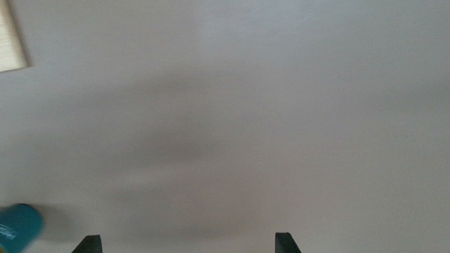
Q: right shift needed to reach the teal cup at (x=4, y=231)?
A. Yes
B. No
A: B. No
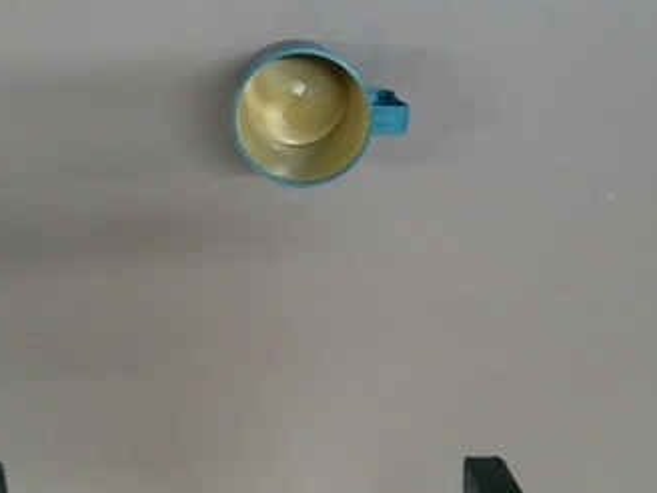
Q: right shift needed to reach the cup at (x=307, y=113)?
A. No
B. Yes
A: B. Yes
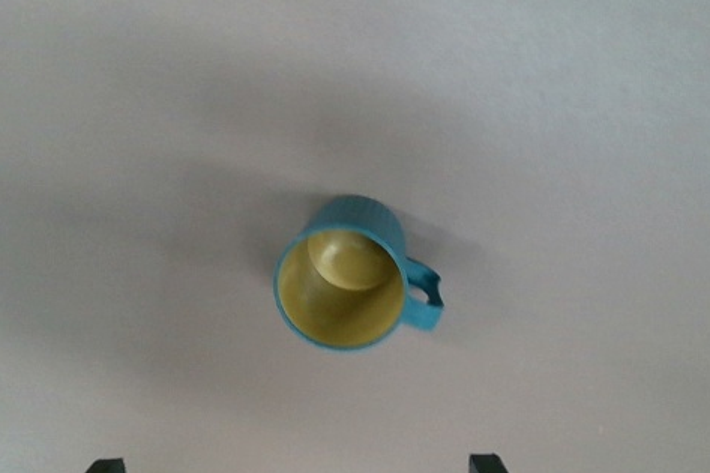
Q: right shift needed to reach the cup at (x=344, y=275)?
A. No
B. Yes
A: B. Yes
